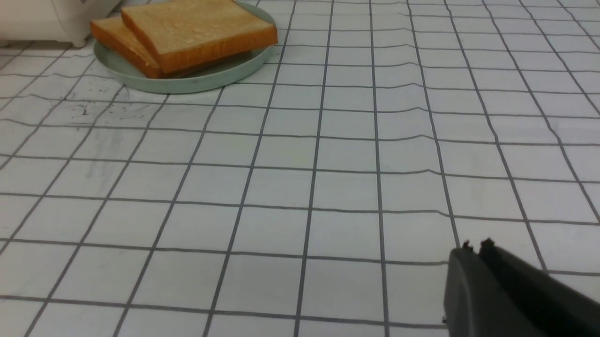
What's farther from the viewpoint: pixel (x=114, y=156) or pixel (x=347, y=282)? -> pixel (x=114, y=156)
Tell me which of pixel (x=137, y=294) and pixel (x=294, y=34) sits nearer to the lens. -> pixel (x=137, y=294)
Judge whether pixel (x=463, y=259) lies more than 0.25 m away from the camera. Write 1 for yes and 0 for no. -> 0
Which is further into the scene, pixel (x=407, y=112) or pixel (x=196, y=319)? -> pixel (x=407, y=112)
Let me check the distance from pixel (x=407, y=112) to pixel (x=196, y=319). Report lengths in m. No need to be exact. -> 0.24 m
